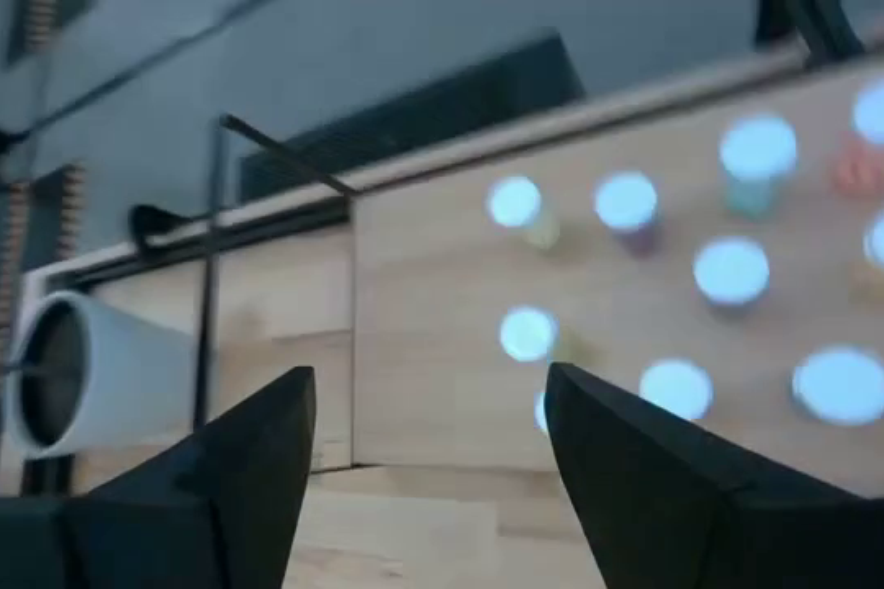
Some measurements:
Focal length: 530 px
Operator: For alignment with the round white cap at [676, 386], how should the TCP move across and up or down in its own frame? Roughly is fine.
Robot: 11 centimetres to the right, then 6 centimetres down
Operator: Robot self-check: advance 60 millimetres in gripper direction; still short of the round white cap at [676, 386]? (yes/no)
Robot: yes
